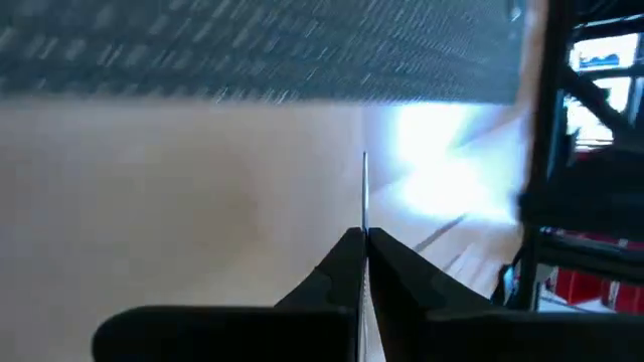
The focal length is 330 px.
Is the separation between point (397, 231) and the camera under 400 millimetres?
Yes.
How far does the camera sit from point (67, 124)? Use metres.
0.084 metres.
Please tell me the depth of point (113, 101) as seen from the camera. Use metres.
0.090 metres.
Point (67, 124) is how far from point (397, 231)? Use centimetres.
17.3 centimetres.
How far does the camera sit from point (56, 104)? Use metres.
0.082 metres.
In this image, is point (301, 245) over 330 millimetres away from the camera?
No.
